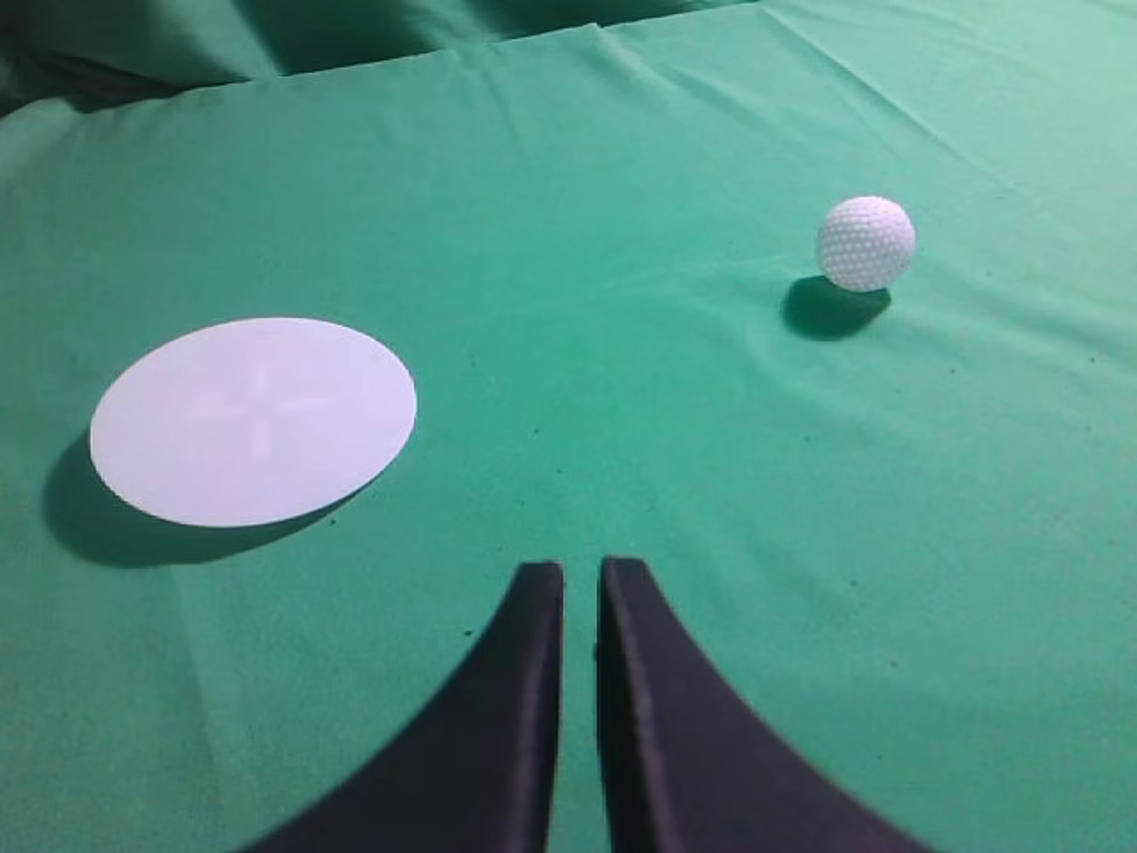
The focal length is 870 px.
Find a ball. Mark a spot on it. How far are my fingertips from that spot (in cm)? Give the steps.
Where the fingertips would meet: at (585, 626), depth ~ 12.0 cm
Ball: at (864, 242), depth ~ 35.6 cm
Forward = object depth - fingertip depth = 35.6 - 12.0 = 23.6 cm
Right of the fingertips ~ 11.8 cm
Down from the fingertips ~ -9.4 cm
Total distance = sqrt(forward**2 + right**2 + down**2) = sqrt(23.6**2 + 11.8**2 + (-9.4)**2) = 28.0 cm
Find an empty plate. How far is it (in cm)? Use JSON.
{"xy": [253, 418], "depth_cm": 34.1}
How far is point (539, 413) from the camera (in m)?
0.339
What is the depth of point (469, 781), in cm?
6.9
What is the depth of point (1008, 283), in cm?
37.9
